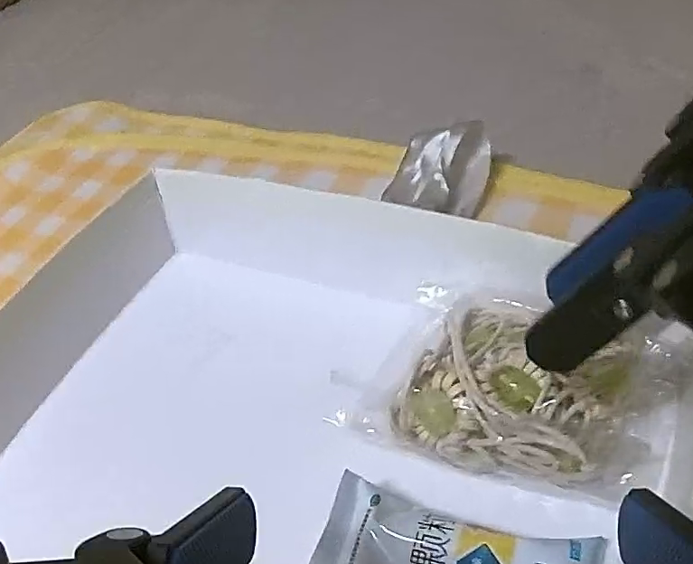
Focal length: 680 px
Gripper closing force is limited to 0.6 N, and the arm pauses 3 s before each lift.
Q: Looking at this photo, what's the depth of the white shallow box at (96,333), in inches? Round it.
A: 12 in.
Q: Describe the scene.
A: A shallow white box sits on a yellow and white checked cloth, with a clear bag of beige cord and green pieces and a pale printed packet inside it. A shiny silvery packet lies just beyond the box's far edge. Dark gripper parts show at the bottom, and a black and blue arm reaches in from the right.
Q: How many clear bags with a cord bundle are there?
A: One
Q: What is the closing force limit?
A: 0.6 N
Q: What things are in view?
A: White tray, clear bag of corded item, printed packet, silvery packet, checked cloth, black and blue gripper parts
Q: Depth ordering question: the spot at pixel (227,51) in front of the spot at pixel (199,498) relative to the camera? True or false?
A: False.
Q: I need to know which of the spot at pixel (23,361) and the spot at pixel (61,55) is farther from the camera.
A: The spot at pixel (61,55).
